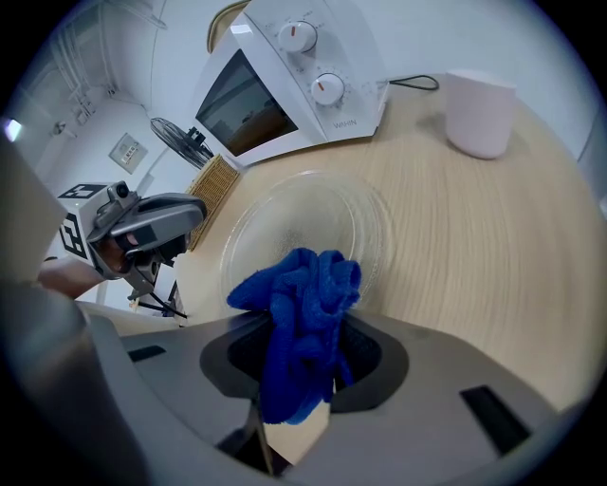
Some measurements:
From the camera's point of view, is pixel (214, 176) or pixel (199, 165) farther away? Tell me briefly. Pixel (199, 165), it's more distant.
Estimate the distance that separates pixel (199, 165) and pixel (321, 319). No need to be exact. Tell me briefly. Somewhere around 1.50 m.
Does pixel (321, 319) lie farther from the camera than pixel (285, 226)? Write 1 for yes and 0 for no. 0
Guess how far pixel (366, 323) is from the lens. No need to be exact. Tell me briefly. It's roughly 0.07 m from the lens.
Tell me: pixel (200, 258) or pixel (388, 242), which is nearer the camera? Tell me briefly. Looks like pixel (388, 242).
